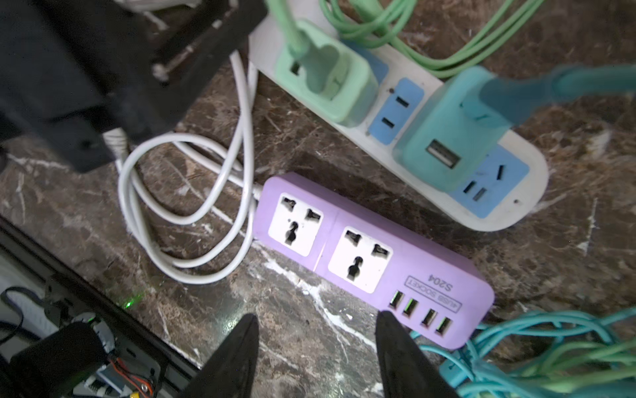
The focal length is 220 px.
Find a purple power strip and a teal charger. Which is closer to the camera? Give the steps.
Purple power strip: at (457, 272), depth: about 13.2 cm
Teal charger: at (444, 138), depth: about 8.4 cm
Depths: 8.4 < 13.2
Closer: teal charger
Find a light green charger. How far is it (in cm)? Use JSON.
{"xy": [344, 86], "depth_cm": 9.0}
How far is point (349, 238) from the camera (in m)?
0.151
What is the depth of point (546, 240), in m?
0.143
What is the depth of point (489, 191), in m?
0.123
